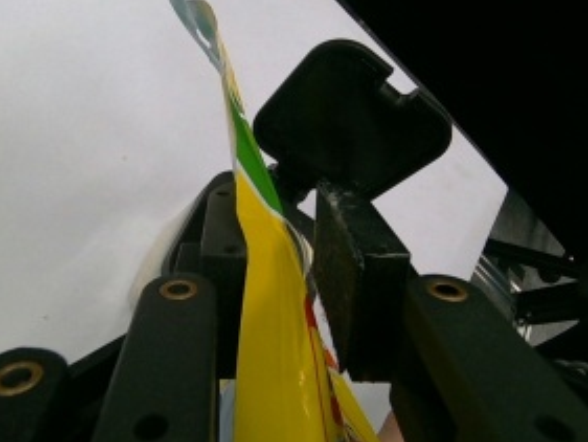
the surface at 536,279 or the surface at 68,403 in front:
The surface at 68,403.
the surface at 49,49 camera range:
275 millimetres.
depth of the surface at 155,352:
60 millimetres.
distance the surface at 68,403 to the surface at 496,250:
1513 millimetres.
